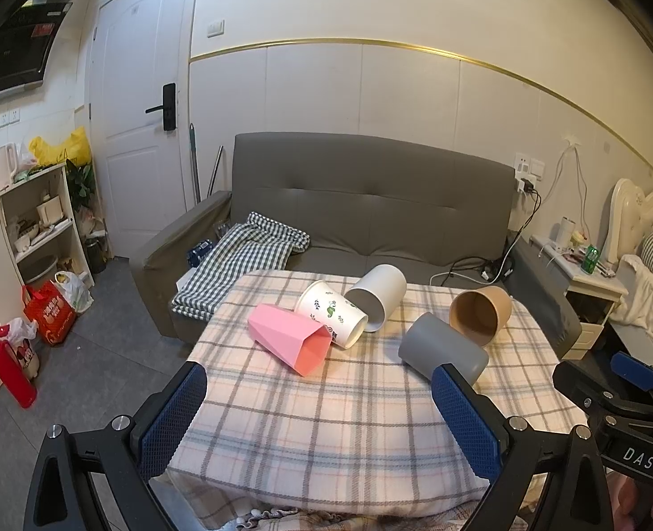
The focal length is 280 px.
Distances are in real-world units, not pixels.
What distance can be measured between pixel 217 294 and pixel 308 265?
33.4 centimetres

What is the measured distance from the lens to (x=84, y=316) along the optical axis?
1029mm

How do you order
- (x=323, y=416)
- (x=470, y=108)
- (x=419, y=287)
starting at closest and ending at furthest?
(x=323, y=416) < (x=419, y=287) < (x=470, y=108)

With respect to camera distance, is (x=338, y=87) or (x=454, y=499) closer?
(x=454, y=499)

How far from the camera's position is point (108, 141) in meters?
1.153

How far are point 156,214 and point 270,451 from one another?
154.5cm

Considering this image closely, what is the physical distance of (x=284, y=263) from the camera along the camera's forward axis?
35.16 inches

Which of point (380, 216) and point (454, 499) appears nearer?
point (454, 499)

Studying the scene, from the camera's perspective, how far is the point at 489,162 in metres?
0.883

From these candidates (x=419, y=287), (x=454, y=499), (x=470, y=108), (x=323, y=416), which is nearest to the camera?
(x=454, y=499)

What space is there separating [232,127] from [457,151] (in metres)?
0.966

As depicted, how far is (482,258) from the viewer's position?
986 mm

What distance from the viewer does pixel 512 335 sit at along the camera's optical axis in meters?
0.388

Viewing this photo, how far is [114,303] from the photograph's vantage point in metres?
1.154

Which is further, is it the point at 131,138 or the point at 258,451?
the point at 131,138

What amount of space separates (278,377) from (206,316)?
474 mm

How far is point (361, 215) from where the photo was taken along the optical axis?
102.5 cm

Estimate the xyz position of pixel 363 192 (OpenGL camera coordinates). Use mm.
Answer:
(138, 276, -999)

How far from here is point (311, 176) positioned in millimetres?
1012

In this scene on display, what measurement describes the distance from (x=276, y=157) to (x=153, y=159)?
0.769 m

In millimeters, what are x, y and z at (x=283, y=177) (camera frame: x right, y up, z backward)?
(-168, 345, -1032)

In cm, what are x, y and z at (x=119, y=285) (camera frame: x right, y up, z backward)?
(-123.2, -9.6, -129.5)

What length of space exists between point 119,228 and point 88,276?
1.289 feet
